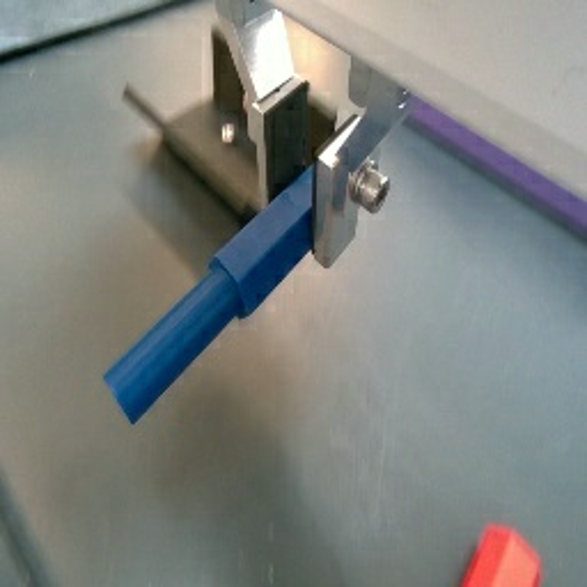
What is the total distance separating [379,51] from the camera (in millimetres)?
74

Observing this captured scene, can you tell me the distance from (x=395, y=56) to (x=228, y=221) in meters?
0.183

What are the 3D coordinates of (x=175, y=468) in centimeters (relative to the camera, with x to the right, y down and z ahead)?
(-5.1, 6.0, 16.3)

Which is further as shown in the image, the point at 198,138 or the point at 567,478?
the point at 198,138

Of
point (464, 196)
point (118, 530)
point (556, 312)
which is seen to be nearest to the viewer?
point (118, 530)

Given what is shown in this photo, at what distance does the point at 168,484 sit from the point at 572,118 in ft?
0.545

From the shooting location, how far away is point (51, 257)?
0.213 m

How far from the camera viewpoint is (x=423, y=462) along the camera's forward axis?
177 millimetres

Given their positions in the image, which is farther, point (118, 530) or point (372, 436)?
point (372, 436)

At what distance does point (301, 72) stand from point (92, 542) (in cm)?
33.8

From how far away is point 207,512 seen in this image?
0.511ft

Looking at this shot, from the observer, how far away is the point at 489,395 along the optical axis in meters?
0.200

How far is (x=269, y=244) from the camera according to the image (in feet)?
0.442

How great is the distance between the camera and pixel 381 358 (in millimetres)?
204

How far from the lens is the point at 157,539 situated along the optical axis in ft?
0.487

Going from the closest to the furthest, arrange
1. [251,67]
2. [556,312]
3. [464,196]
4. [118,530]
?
[251,67] → [118,530] → [556,312] → [464,196]

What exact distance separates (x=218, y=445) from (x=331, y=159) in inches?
4.43

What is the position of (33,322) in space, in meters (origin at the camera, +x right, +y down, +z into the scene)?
(-0.137, 0.012, 0.191)

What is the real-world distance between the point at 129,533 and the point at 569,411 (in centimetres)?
23.3

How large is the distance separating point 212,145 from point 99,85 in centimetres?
12.3

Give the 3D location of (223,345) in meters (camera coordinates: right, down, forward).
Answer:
(-0.035, 0.021, 0.197)

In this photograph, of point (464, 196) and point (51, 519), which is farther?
point (464, 196)

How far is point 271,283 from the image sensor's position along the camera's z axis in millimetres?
140
